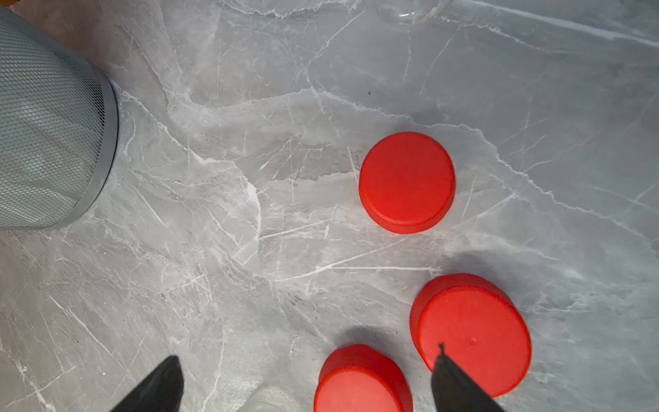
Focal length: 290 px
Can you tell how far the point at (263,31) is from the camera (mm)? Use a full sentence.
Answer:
The camera is separated from the point at (263,31) by 291 millimeters.
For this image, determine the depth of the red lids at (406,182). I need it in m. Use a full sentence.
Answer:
The camera sees the red lids at (406,182) at a depth of 0.212 meters.
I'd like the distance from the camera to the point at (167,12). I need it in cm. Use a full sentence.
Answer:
In camera coordinates, the point at (167,12) has a depth of 32.8 centimeters.
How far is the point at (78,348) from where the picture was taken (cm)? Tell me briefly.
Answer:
The depth of the point at (78,348) is 31.1 centimeters.
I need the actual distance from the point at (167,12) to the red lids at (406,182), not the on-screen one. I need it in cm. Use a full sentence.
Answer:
Measured point to point, the point at (167,12) and the red lids at (406,182) are 33.7 centimeters apart.
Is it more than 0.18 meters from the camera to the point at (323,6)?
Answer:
Yes.
